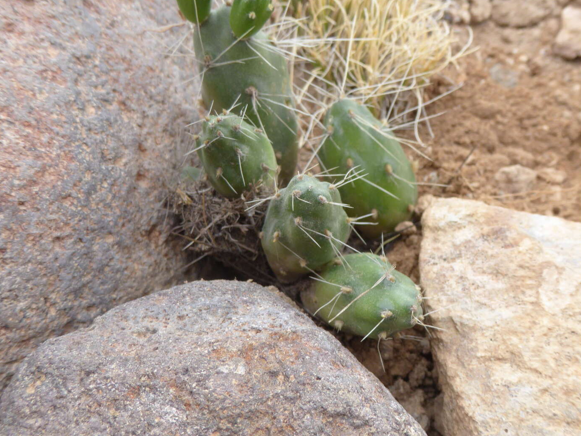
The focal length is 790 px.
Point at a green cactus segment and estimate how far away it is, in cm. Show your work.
Pixel: (248, 84)
Edge pixels: (206, 21), (294, 170)
Span in the image = √((294 − 206)² + (170 − 21)²) = 173 px
Real span ≈ 5.7 cm
Distance from the camera = focal length × real span / span in the image = 790 × 5.7 / 173 = 26.0 cm
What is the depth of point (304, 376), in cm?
21.7
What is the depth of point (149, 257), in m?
0.264
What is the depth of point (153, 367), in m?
0.215
